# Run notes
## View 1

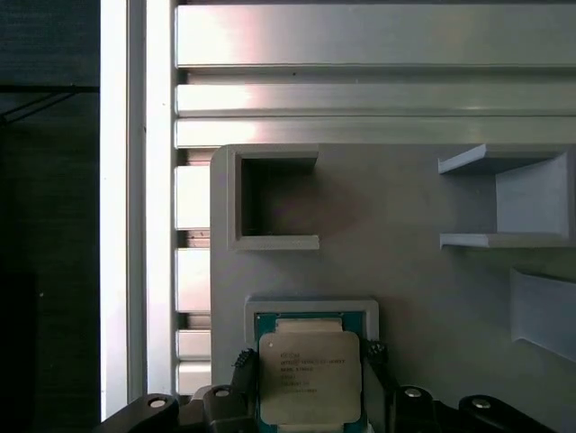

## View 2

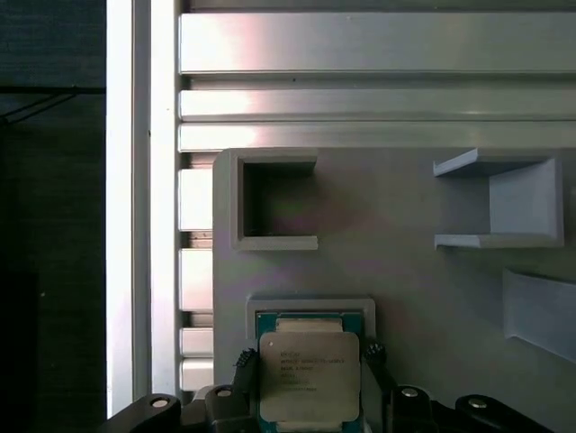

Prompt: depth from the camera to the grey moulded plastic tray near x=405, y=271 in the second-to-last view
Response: approx. 16.7 cm

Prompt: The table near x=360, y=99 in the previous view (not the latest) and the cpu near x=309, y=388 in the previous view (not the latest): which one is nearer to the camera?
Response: the cpu

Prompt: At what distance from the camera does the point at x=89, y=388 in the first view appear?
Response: approx. 100.0 cm

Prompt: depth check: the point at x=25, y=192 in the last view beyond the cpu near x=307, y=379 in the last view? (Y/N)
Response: Y

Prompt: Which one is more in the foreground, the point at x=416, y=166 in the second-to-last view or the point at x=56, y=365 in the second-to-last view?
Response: the point at x=416, y=166 in the second-to-last view

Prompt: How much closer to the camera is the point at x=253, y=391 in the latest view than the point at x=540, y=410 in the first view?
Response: 3.3 cm

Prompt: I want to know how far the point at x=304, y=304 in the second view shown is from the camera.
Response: approx. 16.2 cm

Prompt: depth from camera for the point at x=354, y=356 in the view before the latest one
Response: approx. 15.0 cm

